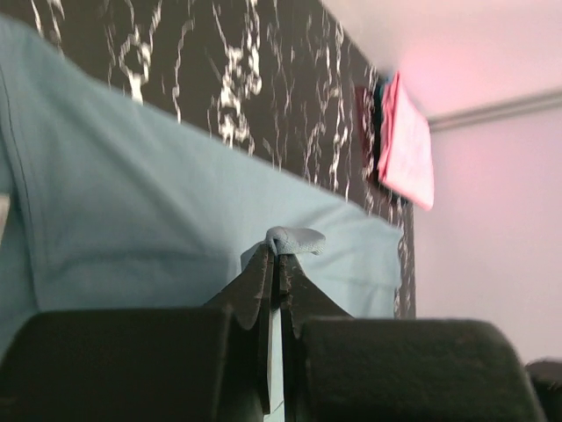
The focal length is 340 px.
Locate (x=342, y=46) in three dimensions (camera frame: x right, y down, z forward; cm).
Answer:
(10.1, -28.0, 56.7)

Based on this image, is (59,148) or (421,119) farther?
(421,119)

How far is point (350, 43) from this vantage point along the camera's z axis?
595 mm

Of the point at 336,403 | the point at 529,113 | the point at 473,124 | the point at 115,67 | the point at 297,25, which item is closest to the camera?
the point at 336,403

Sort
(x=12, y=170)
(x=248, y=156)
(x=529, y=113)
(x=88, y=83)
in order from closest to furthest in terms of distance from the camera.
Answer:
(x=12, y=170) → (x=88, y=83) → (x=248, y=156) → (x=529, y=113)

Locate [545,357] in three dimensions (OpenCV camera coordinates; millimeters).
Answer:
(523, 284, 673)

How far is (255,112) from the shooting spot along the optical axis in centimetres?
37.3

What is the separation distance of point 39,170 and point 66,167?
1.4 cm

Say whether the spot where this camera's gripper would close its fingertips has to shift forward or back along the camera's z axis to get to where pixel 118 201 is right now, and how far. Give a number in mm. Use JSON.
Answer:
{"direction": "forward", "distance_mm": 86}

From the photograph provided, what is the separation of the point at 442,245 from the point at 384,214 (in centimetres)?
26.2

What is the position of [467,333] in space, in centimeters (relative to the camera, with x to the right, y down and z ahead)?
(1.8, 1.2, 3.3)

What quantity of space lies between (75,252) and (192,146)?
12.8 centimetres

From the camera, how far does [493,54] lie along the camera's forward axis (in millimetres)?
618

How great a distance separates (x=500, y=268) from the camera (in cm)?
74.3

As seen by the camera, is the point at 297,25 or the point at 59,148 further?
the point at 297,25

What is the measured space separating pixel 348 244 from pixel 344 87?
0.259 metres

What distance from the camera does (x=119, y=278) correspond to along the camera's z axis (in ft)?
0.767

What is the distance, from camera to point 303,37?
0.466 m

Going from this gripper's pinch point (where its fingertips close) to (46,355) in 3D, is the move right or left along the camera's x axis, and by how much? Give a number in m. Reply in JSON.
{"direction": "left", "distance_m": 0.020}

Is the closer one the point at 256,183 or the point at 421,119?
the point at 256,183

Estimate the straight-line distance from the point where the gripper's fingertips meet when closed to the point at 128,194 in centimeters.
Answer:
14.6

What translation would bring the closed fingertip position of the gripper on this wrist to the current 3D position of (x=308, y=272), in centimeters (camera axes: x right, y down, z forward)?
(3.4, 5.2, 26.7)

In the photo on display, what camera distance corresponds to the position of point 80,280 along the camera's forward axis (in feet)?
0.699

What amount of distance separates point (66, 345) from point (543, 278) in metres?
0.877

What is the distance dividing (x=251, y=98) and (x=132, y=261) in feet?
0.705

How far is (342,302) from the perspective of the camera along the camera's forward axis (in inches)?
19.36

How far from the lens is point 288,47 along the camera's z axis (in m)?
0.436
